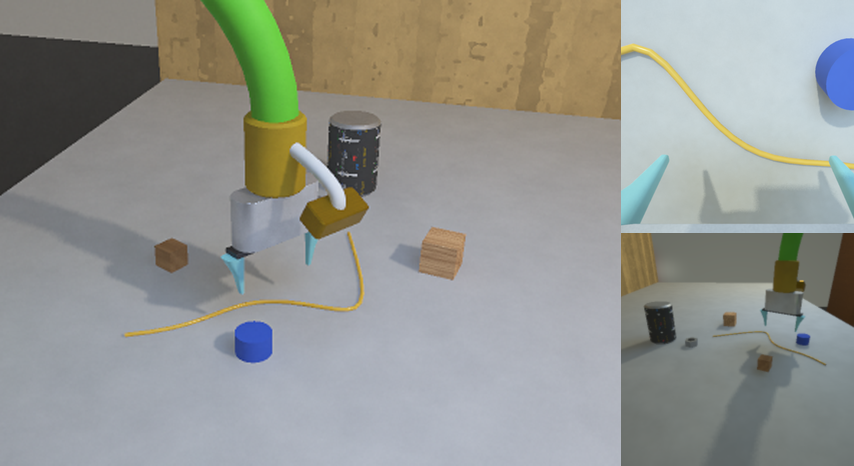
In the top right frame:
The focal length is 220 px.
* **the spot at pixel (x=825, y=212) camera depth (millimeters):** 202
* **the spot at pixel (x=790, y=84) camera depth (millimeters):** 147
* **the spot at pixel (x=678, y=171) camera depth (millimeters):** 187
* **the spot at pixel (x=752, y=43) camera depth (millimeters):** 136
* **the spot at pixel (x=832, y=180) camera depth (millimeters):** 184
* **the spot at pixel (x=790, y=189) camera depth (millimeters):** 190
